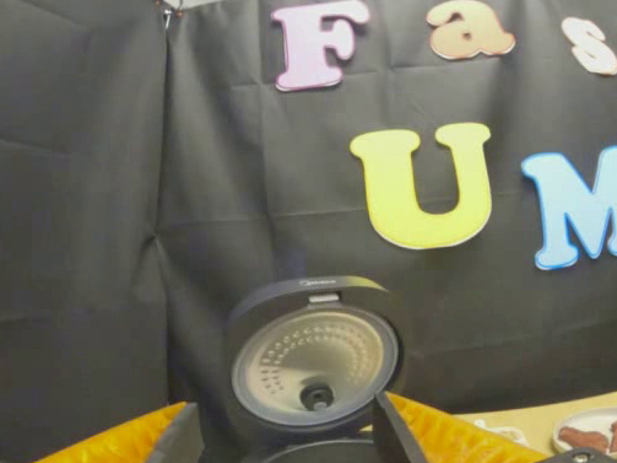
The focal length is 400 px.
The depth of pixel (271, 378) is 460 mm.
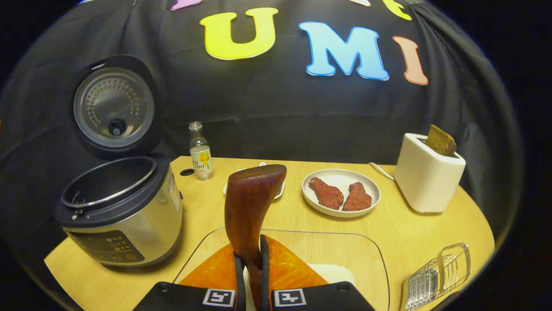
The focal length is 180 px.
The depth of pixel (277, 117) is 745 mm.
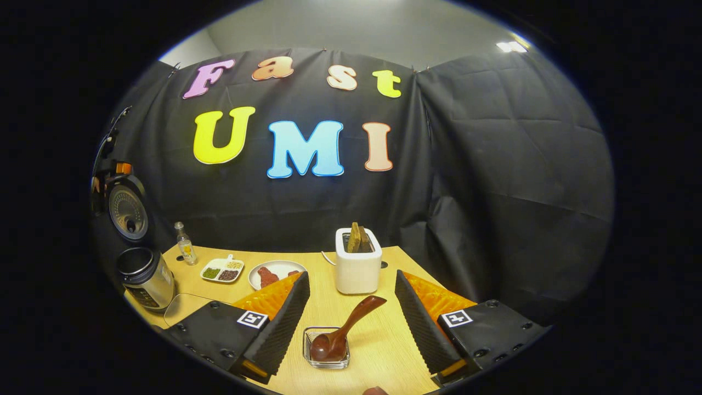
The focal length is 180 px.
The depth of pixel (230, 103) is 619 mm.
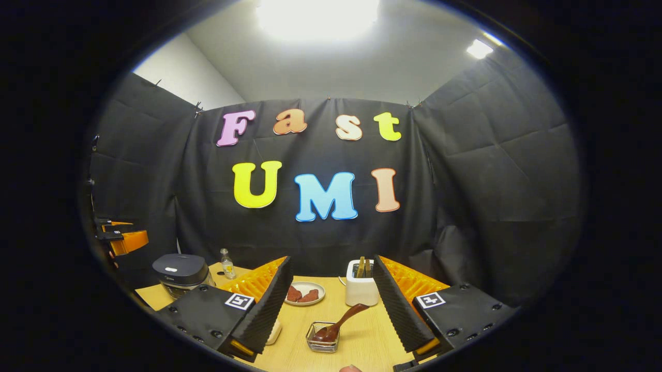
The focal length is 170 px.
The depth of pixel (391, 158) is 1125 mm.
